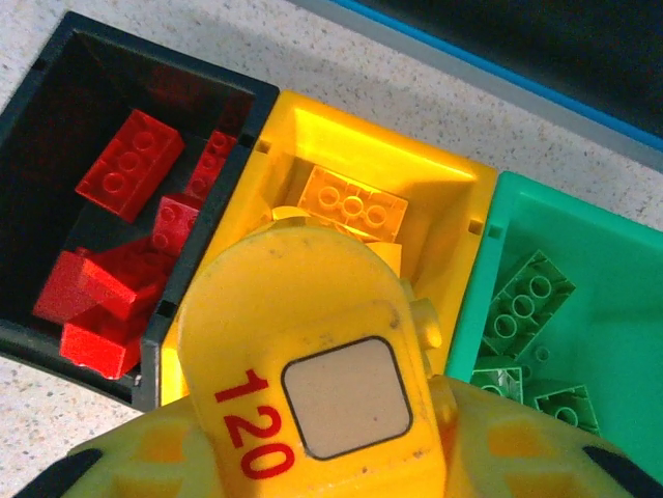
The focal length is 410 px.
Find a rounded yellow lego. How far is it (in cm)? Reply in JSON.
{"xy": [300, 342], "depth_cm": 6.7}
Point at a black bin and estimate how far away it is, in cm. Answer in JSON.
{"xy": [155, 62], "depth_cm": 21.1}
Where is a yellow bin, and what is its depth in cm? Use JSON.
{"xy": [363, 130], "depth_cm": 20.6}
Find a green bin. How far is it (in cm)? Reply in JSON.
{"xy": [591, 233], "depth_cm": 21.3}
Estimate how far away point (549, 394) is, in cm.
21.7
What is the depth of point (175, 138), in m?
0.256
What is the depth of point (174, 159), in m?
0.265
